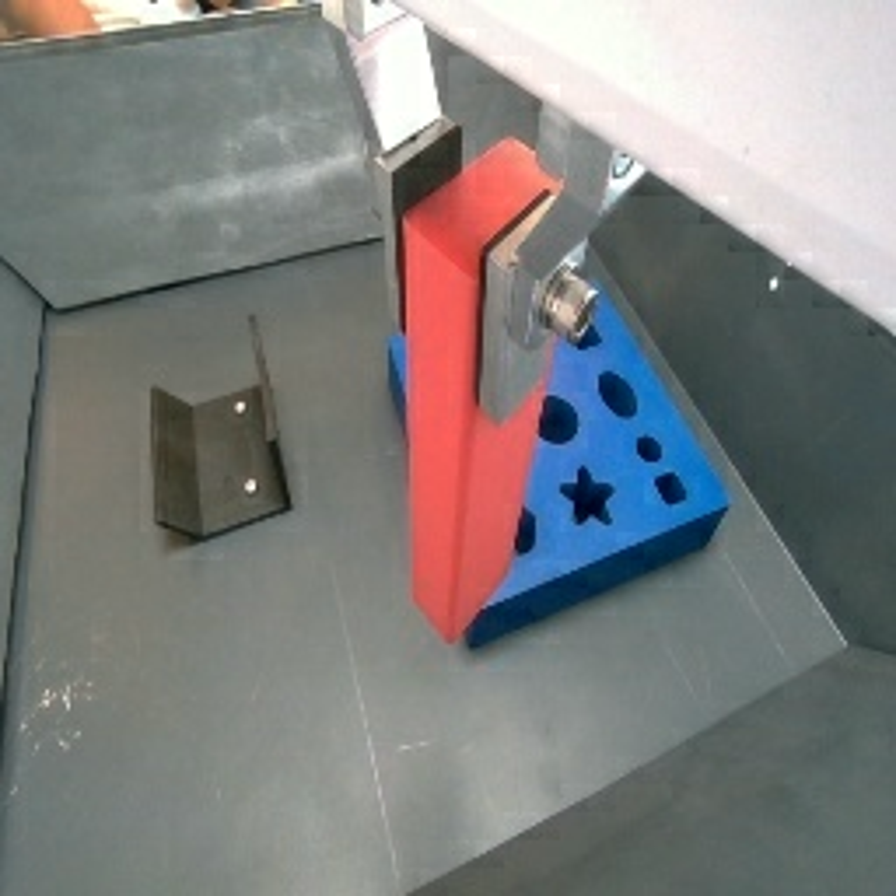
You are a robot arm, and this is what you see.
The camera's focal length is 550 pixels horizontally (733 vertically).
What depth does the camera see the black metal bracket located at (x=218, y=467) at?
roughly 19.7 inches
